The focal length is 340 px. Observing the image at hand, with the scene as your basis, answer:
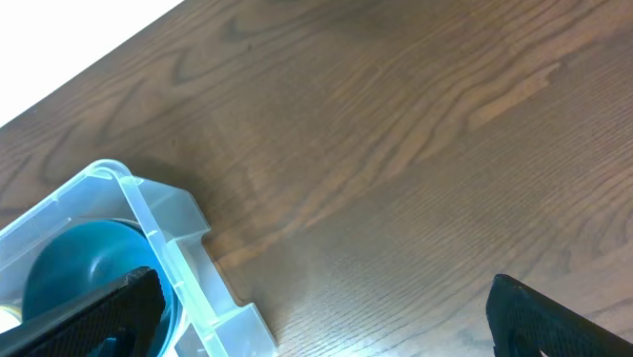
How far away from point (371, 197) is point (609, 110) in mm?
269

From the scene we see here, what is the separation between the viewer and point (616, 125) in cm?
35.4

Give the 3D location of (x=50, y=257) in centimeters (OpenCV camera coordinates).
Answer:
(-28.1, 8.4, 36.1)

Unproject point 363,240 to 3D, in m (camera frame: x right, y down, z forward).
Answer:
(0.055, 0.072, 0.398)

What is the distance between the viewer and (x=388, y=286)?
38.9 centimetres

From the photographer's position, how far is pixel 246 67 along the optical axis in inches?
17.37

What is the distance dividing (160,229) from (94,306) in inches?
9.90

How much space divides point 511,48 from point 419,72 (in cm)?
10.4

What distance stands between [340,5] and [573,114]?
29.5 cm

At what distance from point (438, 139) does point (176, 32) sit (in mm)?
375

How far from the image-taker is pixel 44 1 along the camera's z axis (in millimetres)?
398

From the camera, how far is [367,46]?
0.412 metres

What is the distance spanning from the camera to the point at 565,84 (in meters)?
0.366

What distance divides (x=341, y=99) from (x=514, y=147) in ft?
0.667

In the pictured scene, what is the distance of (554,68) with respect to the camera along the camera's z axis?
37.0 centimetres

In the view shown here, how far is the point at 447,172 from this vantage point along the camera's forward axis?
1.262 ft

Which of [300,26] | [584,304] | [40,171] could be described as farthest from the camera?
[40,171]

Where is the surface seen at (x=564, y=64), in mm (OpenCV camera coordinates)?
(273, -125, 368)

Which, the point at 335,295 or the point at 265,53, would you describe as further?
the point at 265,53

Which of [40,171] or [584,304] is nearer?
[584,304]

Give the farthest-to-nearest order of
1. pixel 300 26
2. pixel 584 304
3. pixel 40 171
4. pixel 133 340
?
pixel 40 171 → pixel 300 26 → pixel 584 304 → pixel 133 340

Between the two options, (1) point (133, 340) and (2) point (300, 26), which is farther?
(2) point (300, 26)

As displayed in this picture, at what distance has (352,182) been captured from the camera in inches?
15.93
